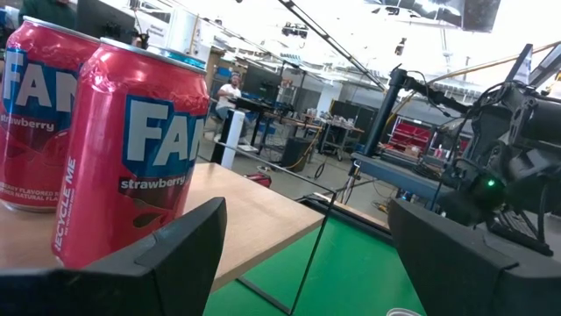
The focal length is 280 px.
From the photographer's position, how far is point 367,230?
0.77 meters

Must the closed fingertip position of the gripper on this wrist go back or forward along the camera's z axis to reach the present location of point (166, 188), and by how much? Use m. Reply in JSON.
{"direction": "forward", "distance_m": 0.040}

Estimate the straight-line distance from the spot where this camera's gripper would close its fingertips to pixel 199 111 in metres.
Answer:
0.08

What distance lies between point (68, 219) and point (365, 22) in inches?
180.96

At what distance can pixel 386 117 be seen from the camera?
1.15 m

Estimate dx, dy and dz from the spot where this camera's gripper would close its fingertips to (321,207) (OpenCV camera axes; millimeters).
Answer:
(104, 119, 735)

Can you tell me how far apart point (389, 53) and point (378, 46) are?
0.20 meters

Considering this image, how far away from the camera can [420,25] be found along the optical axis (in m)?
3.92

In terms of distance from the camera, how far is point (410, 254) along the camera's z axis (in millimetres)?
92

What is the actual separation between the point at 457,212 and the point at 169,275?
1.671 ft

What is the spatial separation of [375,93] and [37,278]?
4.74 m

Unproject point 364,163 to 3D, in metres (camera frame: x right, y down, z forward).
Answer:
(0.346, 0.012, 1.210)

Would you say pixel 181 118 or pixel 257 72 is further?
pixel 257 72

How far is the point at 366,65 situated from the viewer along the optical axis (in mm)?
4283

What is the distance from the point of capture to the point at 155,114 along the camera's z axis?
0.13 metres

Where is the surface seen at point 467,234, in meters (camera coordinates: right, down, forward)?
(0.049, 0.019, 0.074)

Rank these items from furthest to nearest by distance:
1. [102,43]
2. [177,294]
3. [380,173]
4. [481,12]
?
[481,12]
[380,173]
[102,43]
[177,294]

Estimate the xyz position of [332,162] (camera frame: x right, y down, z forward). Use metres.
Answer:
(0.774, 0.030, 4.432)

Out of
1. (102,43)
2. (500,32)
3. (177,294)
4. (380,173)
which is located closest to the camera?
(177,294)

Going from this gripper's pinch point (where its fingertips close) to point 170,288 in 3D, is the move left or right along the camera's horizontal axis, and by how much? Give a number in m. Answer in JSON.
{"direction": "left", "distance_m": 0.036}

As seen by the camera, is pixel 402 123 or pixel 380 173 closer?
pixel 380 173

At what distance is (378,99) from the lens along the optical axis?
4434 mm

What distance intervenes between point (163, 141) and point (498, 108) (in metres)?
0.74

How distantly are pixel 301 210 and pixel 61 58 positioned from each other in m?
0.27

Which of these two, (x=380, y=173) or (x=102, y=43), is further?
(x=380, y=173)

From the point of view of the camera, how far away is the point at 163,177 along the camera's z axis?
146mm

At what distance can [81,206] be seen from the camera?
138 millimetres
